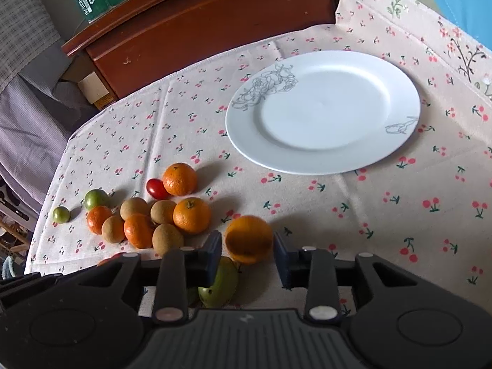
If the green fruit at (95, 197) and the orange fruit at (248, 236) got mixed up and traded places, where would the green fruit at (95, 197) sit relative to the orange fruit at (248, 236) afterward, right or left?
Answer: right
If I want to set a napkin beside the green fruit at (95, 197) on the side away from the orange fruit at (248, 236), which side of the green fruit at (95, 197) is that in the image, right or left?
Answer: left
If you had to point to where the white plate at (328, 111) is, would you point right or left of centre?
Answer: right
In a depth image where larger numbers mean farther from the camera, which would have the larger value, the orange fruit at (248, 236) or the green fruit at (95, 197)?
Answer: the green fruit
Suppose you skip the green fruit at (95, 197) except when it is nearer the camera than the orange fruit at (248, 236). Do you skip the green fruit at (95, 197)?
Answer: yes
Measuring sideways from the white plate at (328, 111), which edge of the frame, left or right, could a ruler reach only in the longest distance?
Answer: left
